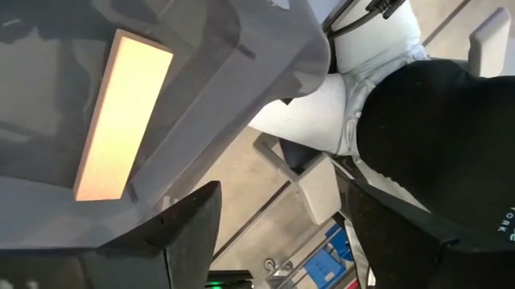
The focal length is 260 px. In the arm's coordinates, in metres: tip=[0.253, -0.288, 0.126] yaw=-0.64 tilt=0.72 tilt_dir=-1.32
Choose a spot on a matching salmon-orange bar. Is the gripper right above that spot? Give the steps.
Matching salmon-orange bar: at (121, 112)
Spot straight below the gripper: (172, 70)
Offset right in the picture ≈ -0.042 m
Offset up in the picture ≈ -0.004 m
Picture right, in the arm's axes = (cos(yaw), sin(yaw)) = (cos(-0.64), sin(-0.64)) = (0.802, -0.597)
Picture up, in the arm's axes = (-sin(yaw), cos(yaw)) = (0.597, 0.802)
Move = offset right × picture right + offset up × picture up = -0.042 × (0.802, -0.597) + (-0.004) × (0.597, 0.802) = (-0.036, 0.022) m
New position = tip + move = (0.253, -0.288) + (-0.036, 0.022) = (0.217, -0.266) m
Distance to move = √((-0.036)² + 0.022²) = 0.042 m
Lined up (within 0.02 m)? 0.042 ≥ 0.02, so no
